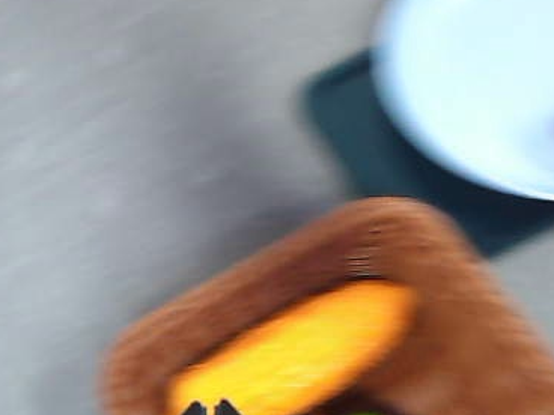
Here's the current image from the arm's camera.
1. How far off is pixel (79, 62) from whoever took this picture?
53.3 cm
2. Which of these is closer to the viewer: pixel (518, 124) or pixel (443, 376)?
pixel (443, 376)
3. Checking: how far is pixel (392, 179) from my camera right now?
44.1 cm
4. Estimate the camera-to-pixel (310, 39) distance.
50.5 cm
